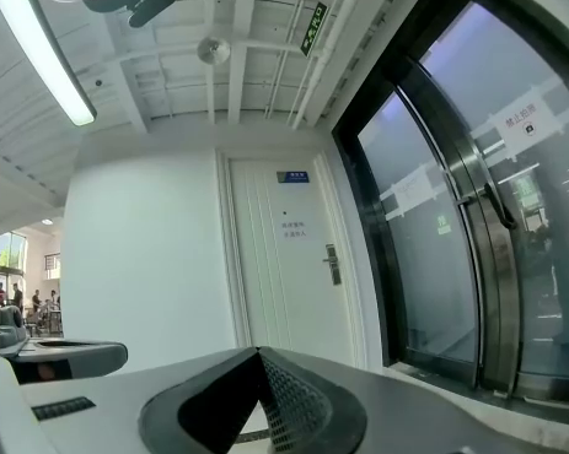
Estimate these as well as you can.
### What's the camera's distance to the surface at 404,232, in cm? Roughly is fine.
136cm

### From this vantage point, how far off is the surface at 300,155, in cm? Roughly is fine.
174cm

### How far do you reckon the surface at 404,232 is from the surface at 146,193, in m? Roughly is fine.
2.02m

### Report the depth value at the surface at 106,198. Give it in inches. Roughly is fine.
43in

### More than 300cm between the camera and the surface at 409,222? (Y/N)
N

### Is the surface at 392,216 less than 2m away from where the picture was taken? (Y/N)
Y

